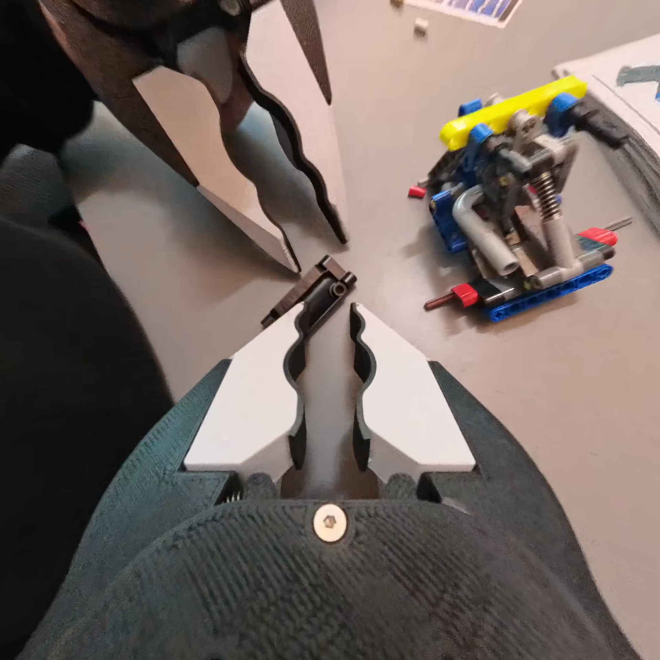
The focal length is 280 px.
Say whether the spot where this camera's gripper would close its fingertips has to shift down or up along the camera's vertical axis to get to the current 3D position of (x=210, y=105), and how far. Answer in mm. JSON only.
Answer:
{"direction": "up", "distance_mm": 82}

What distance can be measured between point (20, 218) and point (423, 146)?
0.281 meters

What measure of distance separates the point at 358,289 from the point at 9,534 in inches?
6.65

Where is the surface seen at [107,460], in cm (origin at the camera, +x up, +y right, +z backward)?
(-5.8, -10.0, -12.4)

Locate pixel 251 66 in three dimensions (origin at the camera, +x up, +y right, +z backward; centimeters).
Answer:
(11.3, -3.4, -11.9)

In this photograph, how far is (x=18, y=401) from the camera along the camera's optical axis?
10.9 centimetres

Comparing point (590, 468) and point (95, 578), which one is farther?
point (590, 468)

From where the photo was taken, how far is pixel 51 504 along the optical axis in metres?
0.101

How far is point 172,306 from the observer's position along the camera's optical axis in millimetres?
178

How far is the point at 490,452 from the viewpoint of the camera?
2.59 inches

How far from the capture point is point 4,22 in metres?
0.146

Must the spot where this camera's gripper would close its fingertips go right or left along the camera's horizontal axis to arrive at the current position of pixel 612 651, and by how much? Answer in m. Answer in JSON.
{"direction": "right", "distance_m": 0.040}

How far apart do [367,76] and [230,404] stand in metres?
0.246

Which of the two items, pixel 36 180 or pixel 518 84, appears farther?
pixel 36 180

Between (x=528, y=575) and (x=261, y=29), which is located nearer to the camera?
(x=528, y=575)

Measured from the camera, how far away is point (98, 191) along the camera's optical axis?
209 mm

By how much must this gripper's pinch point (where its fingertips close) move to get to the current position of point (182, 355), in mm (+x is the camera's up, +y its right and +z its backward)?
(-30, -90, -17)

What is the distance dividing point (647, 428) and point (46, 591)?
0.248 meters

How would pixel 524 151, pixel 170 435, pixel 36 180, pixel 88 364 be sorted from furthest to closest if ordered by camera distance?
pixel 36 180 → pixel 88 364 → pixel 524 151 → pixel 170 435

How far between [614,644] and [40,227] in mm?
302

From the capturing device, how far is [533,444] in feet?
0.440

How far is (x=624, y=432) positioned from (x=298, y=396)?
0.159 meters

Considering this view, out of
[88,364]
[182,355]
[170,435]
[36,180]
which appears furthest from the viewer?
[36,180]

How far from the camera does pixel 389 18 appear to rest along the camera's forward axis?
0.692 feet

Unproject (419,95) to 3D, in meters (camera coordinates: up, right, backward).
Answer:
(0.162, 0.062, -0.191)

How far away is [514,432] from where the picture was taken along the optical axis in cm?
13.6

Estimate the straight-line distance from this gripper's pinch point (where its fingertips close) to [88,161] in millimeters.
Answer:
233
